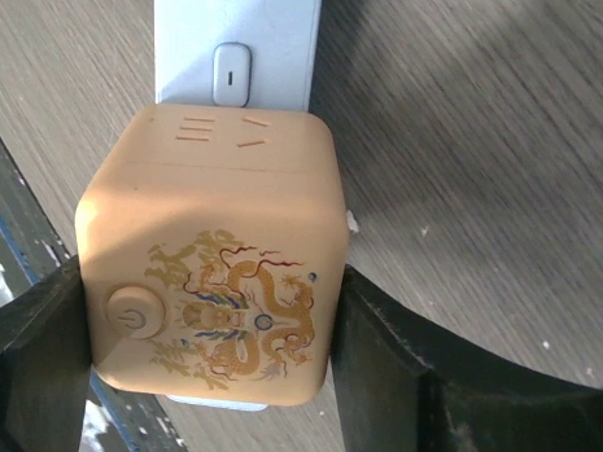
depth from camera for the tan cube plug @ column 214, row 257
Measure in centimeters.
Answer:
The tan cube plug @ column 214, row 257 sits about 11.1 cm away.
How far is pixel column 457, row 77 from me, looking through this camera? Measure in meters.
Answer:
I'd say 0.151 m.
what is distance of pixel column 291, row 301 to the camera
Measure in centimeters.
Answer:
Roughly 11.6 cm.
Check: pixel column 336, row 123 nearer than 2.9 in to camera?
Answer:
no
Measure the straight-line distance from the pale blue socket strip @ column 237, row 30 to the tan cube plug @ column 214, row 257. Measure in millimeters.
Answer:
~67 mm
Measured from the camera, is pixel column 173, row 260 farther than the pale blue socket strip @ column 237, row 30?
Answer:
no
